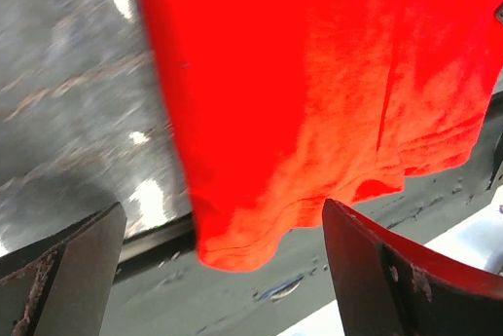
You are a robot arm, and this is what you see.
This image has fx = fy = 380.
- Can you see if the red fabric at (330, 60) is left of the fingertips? Return a boolean.
- False
- Robot, how far forward along the gripper's axis is the red fabric from your fingertips?
- 0.062 metres.
